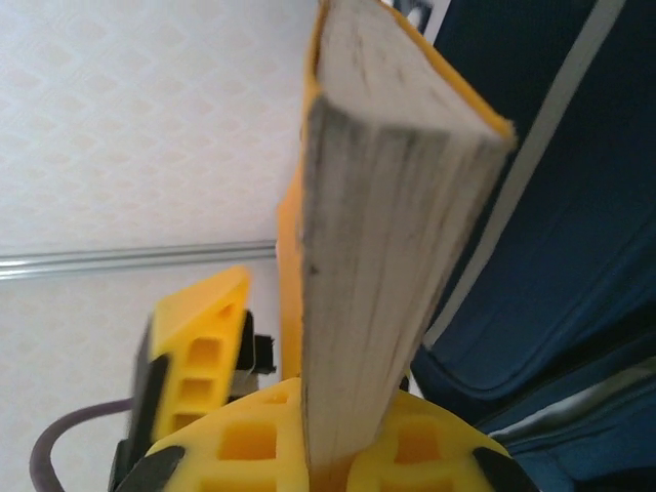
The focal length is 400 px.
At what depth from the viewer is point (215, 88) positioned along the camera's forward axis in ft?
1.54

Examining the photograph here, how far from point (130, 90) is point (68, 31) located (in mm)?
81

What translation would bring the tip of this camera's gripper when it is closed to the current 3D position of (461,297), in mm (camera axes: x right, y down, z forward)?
(71, -7, 124)

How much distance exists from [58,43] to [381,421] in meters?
0.47

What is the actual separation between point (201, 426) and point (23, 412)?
0.79m

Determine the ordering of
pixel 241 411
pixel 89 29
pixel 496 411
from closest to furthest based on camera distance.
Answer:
1. pixel 241 411
2. pixel 496 411
3. pixel 89 29

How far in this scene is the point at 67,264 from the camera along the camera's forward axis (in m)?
0.72

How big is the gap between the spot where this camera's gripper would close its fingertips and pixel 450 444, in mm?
35

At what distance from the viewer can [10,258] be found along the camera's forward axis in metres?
0.68

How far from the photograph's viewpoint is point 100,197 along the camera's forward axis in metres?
0.60

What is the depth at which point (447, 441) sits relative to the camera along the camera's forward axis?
0.214 feet

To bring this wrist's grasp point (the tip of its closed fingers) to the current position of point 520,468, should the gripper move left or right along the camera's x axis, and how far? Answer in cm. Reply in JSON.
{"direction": "right", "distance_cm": 2.7}

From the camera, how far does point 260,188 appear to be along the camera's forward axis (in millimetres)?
682

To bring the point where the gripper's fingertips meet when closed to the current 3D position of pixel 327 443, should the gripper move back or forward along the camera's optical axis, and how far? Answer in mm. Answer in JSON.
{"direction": "back", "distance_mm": 33}

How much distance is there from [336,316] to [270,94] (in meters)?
0.50

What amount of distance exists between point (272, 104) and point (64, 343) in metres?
0.56

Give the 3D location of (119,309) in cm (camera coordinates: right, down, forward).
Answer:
(-39.8, 11.9, 75.2)

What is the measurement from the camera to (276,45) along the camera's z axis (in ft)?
1.44

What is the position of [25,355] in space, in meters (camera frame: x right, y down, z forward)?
(-0.522, 0.187, 0.679)

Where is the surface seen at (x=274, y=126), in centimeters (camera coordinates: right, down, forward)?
(-7.7, -16.5, 55.4)

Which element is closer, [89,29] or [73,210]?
[89,29]

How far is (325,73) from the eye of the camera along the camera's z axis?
0.05 meters

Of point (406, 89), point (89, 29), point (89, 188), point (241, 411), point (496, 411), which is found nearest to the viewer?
point (406, 89)

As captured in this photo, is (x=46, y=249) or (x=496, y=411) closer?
(x=496, y=411)

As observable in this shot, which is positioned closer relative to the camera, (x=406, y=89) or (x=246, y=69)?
(x=406, y=89)

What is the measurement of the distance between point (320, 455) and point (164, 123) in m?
0.52

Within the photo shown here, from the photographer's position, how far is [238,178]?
641mm
